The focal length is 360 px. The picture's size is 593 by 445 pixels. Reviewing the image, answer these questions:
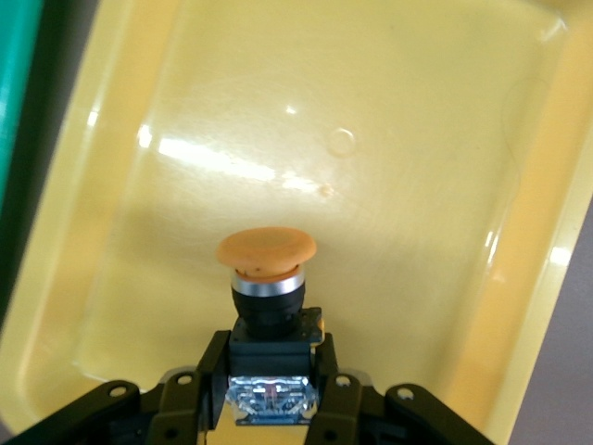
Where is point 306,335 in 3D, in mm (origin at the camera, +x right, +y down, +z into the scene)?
(3, 45, 144)

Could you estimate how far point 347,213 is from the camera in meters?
0.21

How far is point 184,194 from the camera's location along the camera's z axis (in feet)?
0.66

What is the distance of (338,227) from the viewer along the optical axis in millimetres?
207

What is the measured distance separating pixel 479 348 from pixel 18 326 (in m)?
0.25

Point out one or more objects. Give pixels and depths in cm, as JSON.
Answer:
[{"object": "yellow-capped button", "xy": [268, 277], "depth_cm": 14.1}]

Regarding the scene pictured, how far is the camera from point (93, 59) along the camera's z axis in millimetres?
168

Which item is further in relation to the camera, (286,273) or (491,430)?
(491,430)

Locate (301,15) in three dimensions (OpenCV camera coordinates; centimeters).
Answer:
(0.2, -11.7, 20.0)

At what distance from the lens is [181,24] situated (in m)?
0.20

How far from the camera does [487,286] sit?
0.21 metres

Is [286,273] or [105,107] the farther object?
[105,107]

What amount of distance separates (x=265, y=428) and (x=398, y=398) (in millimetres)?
130

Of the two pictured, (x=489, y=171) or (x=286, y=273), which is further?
(x=489, y=171)

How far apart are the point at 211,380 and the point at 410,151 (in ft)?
0.52

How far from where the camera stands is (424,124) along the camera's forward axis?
0.21 metres

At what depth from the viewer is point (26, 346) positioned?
174mm

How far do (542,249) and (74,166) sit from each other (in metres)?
0.25
